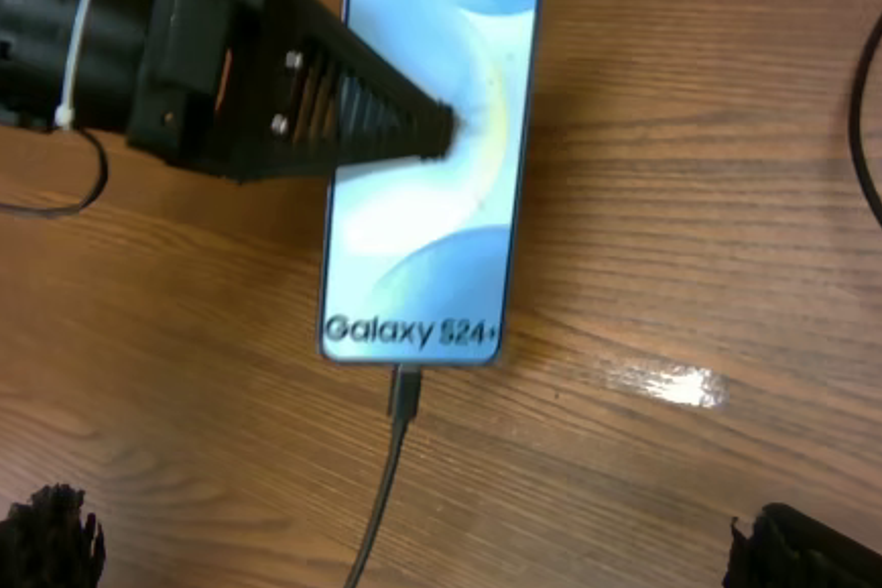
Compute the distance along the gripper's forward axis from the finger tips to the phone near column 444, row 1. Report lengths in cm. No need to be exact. 19 cm
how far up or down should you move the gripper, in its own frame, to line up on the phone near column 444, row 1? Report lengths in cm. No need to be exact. 7 cm up
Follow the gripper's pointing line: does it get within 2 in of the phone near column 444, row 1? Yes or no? no
